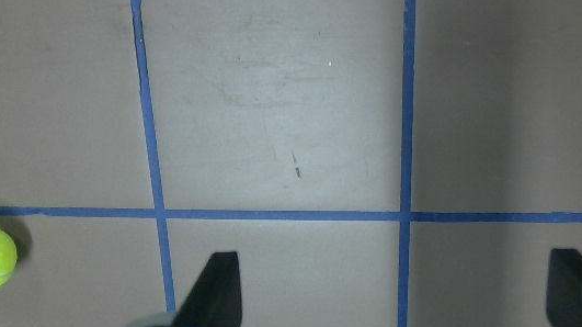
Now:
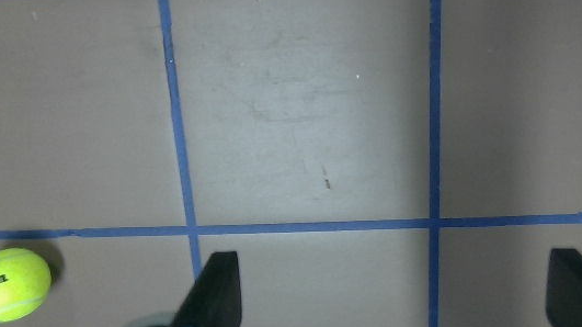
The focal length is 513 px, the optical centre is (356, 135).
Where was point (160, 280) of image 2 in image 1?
[127, 262]
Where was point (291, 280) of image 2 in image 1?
[258, 268]
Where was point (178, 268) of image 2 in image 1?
[145, 251]
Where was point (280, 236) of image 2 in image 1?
[248, 223]
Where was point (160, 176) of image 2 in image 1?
[128, 157]
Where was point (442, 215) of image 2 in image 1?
[413, 209]
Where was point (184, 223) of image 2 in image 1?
[152, 206]
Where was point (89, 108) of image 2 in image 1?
[57, 85]
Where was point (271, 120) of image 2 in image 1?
[241, 105]
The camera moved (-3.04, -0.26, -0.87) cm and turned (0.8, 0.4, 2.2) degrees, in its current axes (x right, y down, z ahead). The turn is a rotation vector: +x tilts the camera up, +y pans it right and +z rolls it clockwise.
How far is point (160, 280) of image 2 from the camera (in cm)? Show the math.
Match in image 1: (127, 262)
Lens distortion: small
With the camera's turn undone = (127, 262) rotated by (-0.8, -0.4, -2.2) degrees = (127, 279)
Disparity in x = 127 - 160 = -33 px
Pixels from centre = 127 - 356 = -229 px
Depth = (focal length * move right - pixels from centre * move ahead) / disparity = (513 * (-3.04) - (-229) * (-0.87)) / (-33) = (-1559.52 - 199.23) / (-33) = -1758.75 / (-33) = 53.3 cm
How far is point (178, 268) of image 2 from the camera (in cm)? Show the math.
Match in image 1: (145, 251)
Lens distortion: small
With the camera's turn undone = (145, 251) rotated by (-0.8, -0.4, -2.2) degrees = (145, 267)
Disparity in x = 145 - 178 = -33 px
Pixels from centre = 145 - 356 = -211 px
Depth = (focal length * move right - pixels from centre * move ahead) / disparity = (513 * (-3.04) - (-211) * (-0.87)) / (-33) = (-1559.52 - 183.57) / (-33) = -1743.09 / (-33) = 52.8 cm
